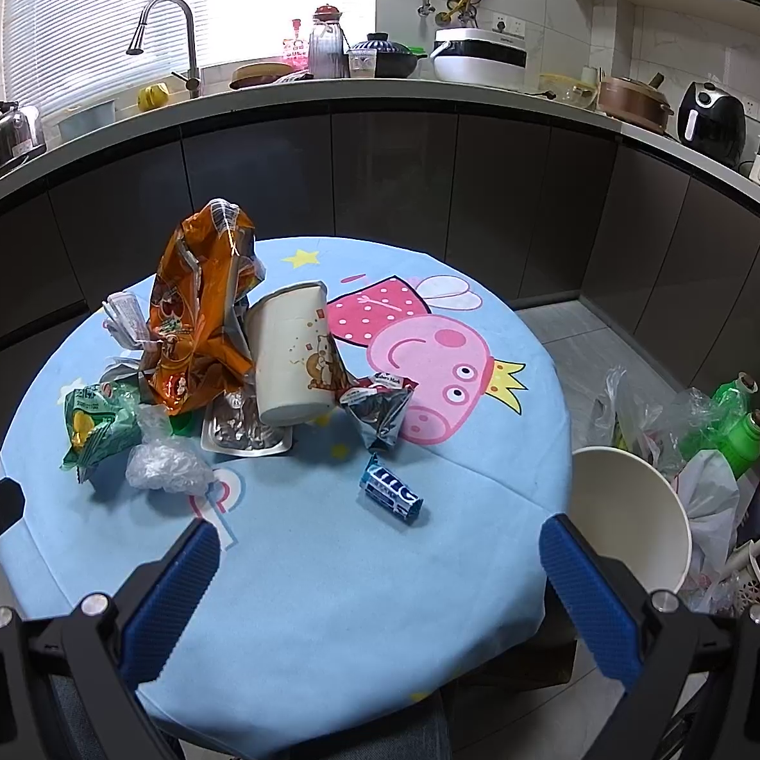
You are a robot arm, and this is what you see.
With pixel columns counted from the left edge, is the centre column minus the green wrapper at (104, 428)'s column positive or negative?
positive
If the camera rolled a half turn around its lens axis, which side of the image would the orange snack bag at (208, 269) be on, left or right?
right
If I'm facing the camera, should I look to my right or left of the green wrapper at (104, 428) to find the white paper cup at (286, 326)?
left
